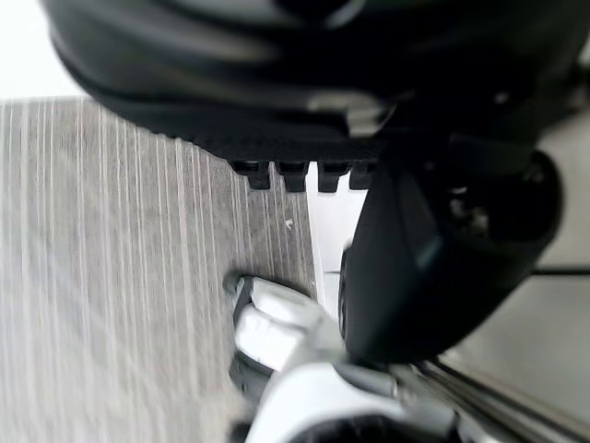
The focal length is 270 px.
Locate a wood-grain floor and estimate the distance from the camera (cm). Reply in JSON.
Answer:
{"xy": [110, 276], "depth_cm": 56.6}

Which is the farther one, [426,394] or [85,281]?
[85,281]

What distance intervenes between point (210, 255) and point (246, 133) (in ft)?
1.876

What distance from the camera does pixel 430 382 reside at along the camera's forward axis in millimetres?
133

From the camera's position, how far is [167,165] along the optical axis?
1.963 ft

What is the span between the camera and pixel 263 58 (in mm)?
41

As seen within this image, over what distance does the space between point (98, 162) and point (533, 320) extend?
2.410 ft

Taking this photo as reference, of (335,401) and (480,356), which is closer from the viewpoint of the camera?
(335,401)

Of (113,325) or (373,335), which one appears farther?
(113,325)

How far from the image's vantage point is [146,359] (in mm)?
558

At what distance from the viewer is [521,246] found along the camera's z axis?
41mm

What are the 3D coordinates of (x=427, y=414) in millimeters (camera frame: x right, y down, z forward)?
(44, 65, 100)

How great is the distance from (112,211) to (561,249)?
693 mm

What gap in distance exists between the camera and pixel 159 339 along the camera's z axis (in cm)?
56.5

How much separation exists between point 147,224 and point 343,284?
60.8 cm

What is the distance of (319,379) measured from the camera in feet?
0.374

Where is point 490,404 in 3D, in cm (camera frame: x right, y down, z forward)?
(8.9, 8.2, 13.4)

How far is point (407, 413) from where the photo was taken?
0.337 feet
